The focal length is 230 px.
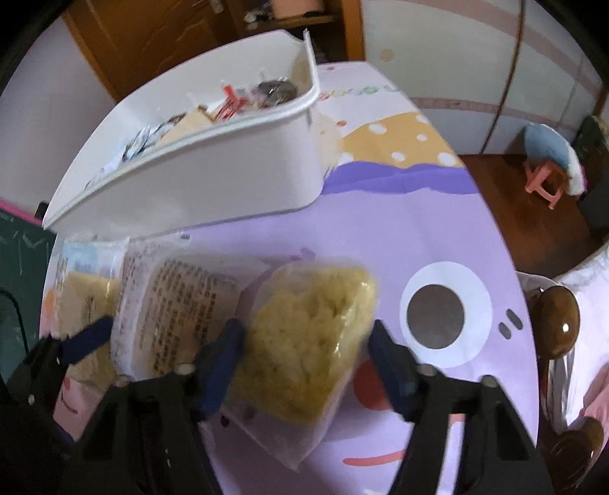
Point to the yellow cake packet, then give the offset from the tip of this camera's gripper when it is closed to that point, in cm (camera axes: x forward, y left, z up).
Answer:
(308, 335), offset (-3.2, 0.0, 0.5)

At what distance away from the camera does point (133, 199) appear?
0.413ft

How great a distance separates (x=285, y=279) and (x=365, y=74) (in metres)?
0.33

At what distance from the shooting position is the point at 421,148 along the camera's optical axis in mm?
175

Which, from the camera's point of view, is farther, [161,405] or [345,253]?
[345,253]

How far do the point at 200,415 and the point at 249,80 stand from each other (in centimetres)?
35.8

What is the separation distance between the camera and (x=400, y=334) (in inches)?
4.90

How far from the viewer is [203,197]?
0.456 ft

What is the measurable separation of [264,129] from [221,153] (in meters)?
0.03

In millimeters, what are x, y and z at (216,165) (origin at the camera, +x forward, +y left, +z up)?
(112, 48, 53)

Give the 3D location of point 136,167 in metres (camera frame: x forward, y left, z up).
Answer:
(0.097, 0.095, 0.054)

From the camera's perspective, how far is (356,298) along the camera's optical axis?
3.84 inches

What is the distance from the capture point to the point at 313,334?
9.7cm

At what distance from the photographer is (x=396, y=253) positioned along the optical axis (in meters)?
0.14

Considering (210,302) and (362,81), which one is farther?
(362,81)

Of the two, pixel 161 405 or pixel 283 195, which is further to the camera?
pixel 283 195

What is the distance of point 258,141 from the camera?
9.9 cm

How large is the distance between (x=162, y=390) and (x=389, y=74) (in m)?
0.94

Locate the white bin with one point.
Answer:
[213,178]

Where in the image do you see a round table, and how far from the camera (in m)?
[437, 228], 0.145 m
